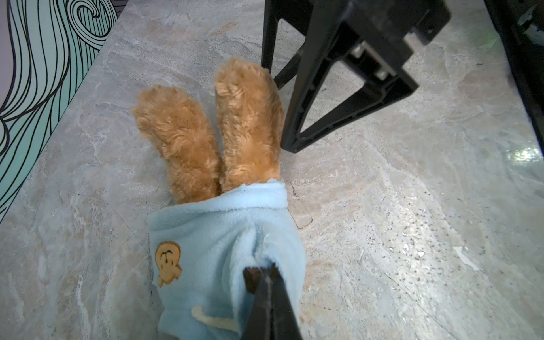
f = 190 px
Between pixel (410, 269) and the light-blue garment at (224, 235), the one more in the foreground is the light-blue garment at (224, 235).
